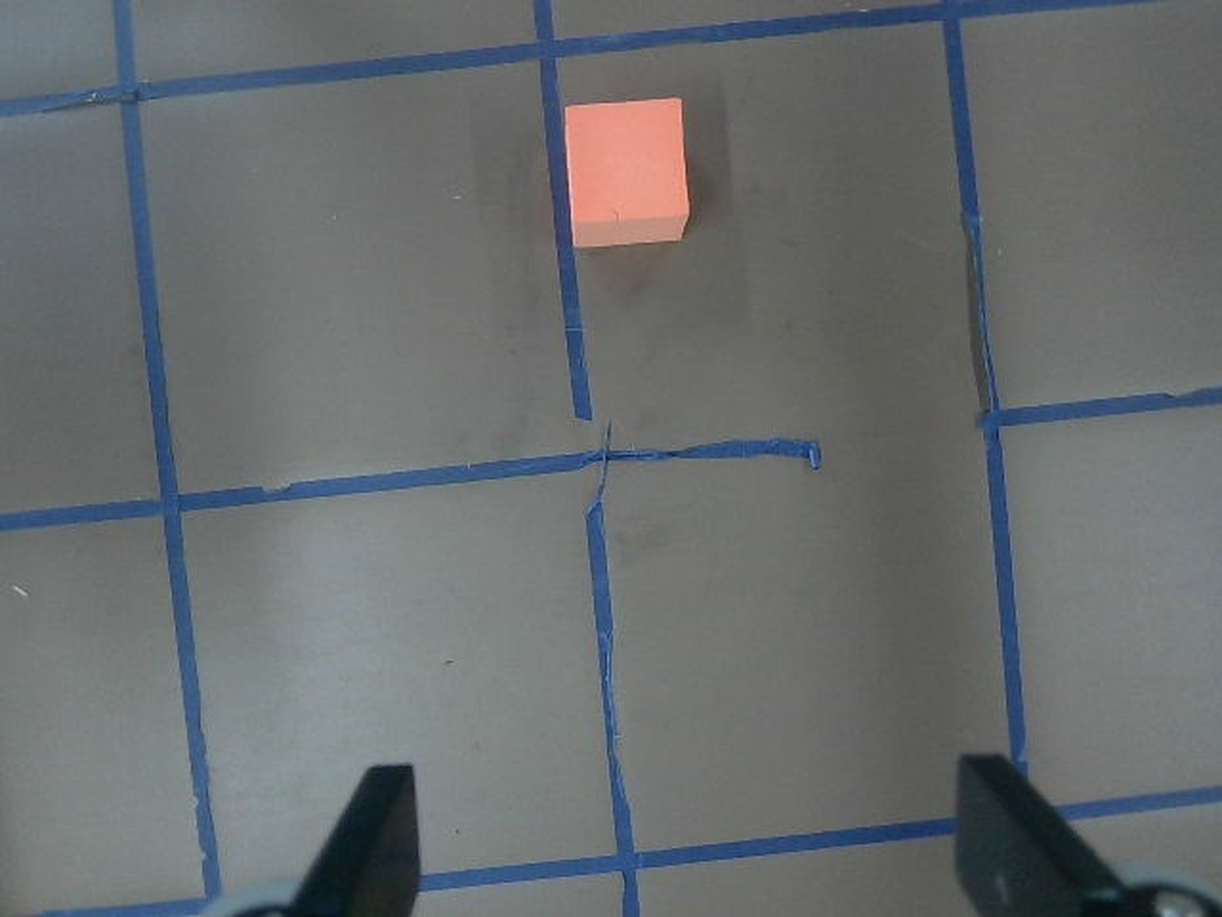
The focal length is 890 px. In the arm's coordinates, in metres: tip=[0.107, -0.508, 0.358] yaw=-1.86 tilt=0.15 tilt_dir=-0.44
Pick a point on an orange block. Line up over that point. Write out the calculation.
Orange block: at (625, 172)
Spot straight below the gripper: (628, 585)
Error right in the image ≈ 0.001 m
Error up in the image ≈ 0.220 m
Image right, in the arm's axes = (cos(yaw), sin(yaw)) = (cos(-1.86), sin(-1.86)) = (-0.285, -0.958)
Image up, in the arm's axes = (-sin(yaw), cos(yaw)) = (0.958, -0.285)
Move = error right × image right + error up × image up = 0.001 × (-0.285, -0.958) + 0.220 × (0.958, -0.285) = (0.210, -0.064) m
Goal = tip + move = (0.107, -0.508) + (0.210, -0.064) = (0.317, -0.572) m
Length of the move = √(0.210² + (-0.064)²) = 0.220 m
Lined up before moving (within 0.02 m)? 0.220 ≥ 0.02, so no
